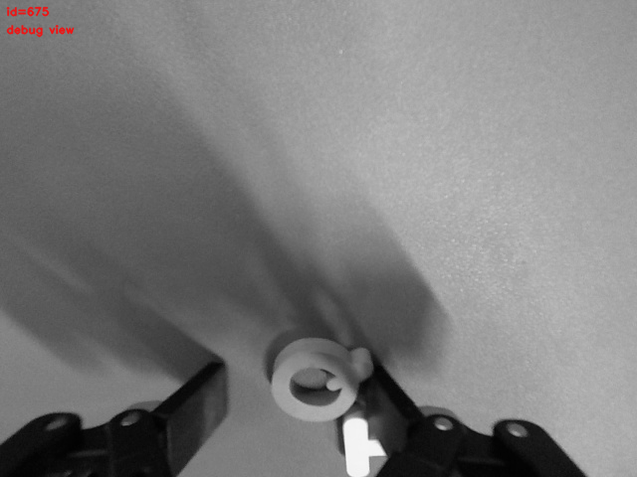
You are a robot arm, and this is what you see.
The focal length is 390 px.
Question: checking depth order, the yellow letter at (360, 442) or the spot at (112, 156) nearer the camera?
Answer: spot at (112, 156)

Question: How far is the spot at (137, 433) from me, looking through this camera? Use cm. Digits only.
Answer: 10.2

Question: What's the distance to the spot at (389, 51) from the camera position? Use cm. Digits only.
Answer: 10.6

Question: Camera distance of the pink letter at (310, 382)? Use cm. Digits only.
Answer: 14.6

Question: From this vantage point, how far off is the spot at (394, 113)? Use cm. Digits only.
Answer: 11.2

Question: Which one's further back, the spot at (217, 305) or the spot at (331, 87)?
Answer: spot at (217, 305)

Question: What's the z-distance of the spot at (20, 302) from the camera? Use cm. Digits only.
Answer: 13.6

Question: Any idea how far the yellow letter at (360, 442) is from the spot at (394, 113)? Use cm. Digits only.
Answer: 11.8

